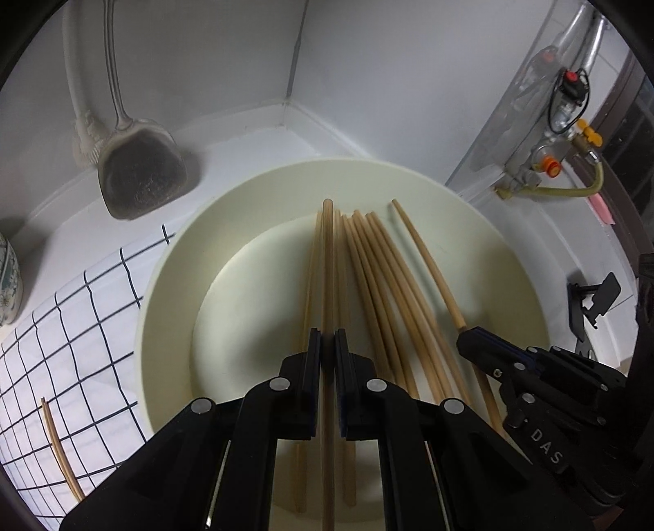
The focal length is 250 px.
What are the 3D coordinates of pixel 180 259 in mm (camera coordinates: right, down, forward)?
(-85, -8, 127)

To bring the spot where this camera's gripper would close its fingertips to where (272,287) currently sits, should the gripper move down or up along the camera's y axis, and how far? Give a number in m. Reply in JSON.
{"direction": "up", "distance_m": 0.024}

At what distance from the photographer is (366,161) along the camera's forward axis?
18.9 cm

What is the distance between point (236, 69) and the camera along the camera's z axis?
220 millimetres

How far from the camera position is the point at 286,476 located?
4.68 inches

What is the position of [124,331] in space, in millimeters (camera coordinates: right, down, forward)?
(-169, 49, 155)

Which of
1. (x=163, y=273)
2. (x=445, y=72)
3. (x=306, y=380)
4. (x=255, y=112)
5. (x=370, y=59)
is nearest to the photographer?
(x=306, y=380)

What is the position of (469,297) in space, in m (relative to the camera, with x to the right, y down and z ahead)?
(0.139, 0.024, 0.215)

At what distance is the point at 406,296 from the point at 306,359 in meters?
0.123

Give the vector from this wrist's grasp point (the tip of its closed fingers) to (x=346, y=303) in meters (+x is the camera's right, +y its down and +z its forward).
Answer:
(0.014, -0.012, 0.054)

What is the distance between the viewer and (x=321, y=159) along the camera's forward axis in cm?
17.8

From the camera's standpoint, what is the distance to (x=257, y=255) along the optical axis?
0.191 meters

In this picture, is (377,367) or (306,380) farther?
(377,367)

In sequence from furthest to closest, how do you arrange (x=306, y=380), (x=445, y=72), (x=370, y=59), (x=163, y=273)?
(x=370, y=59) → (x=445, y=72) → (x=163, y=273) → (x=306, y=380)

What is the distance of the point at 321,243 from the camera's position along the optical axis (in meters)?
0.201

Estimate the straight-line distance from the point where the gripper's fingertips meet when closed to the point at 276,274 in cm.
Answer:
7.6

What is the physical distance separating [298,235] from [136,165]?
17.0 centimetres

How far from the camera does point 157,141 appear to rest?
0.170 m

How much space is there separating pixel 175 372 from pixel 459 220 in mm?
254

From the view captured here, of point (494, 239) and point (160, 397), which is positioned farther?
point (494, 239)

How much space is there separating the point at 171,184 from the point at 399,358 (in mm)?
260

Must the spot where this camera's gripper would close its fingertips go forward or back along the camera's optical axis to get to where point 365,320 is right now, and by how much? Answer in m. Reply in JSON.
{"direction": "forward", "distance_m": 0.054}

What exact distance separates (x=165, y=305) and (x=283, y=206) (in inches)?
4.63

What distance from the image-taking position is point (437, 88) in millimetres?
157

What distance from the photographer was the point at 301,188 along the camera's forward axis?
18.9 cm

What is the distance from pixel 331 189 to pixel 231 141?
0.649 feet

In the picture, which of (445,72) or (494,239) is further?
(494,239)
